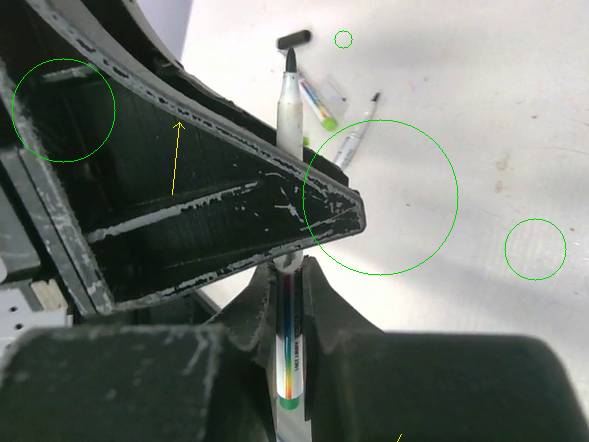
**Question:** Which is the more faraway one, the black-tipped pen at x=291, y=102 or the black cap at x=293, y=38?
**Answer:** Between the black-tipped pen at x=291, y=102 and the black cap at x=293, y=38, the more distant from the lens is the black cap.

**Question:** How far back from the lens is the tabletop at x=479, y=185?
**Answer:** In this image, the depth of the tabletop at x=479, y=185 is roughly 208 mm.

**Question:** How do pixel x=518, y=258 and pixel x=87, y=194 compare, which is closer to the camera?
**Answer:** Comparing how far pixel x=518, y=258 and pixel x=87, y=194 are from the camera, the nearer is pixel x=87, y=194.

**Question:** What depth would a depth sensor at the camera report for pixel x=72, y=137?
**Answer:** Looking through the camera, pixel x=72, y=137 is about 93 mm away.

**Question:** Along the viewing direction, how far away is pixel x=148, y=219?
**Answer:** The distance from the camera to pixel x=148, y=219 is 99 mm.

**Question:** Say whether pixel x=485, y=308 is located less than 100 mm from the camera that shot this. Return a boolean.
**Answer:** false

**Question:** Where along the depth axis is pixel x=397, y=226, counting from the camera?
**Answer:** Pixel x=397, y=226 is at a depth of 248 mm.

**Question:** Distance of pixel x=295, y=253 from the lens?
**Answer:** From where the picture was taken, pixel x=295, y=253 is about 125 mm away.

